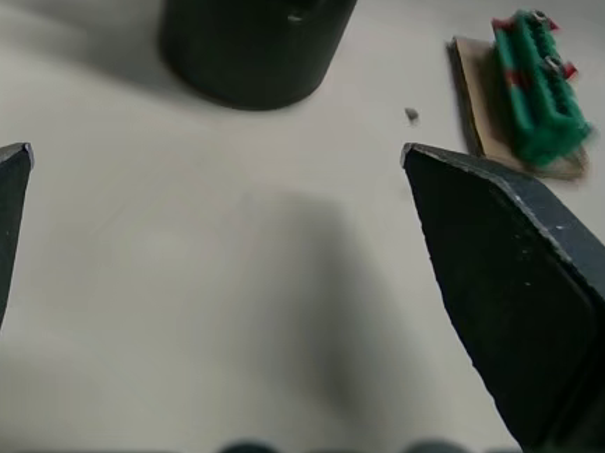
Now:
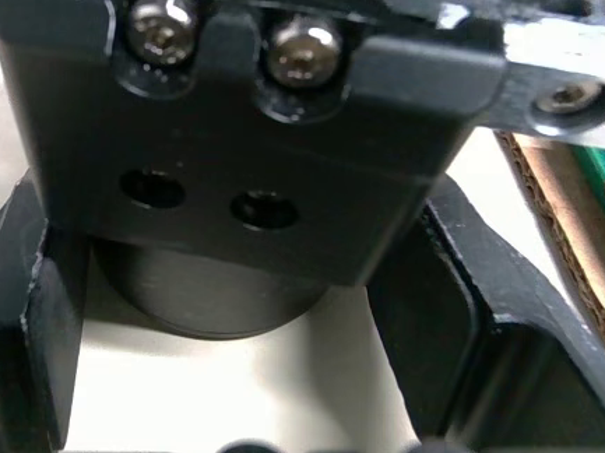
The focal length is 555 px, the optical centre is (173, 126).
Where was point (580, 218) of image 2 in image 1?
[486, 100]
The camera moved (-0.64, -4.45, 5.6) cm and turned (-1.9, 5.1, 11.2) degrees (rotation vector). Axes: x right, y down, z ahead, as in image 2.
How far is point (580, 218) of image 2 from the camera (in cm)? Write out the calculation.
Match in image 1: (486, 100)
Lens distortion: too large to triangulate
Estimated depth ≈ 10.0 cm
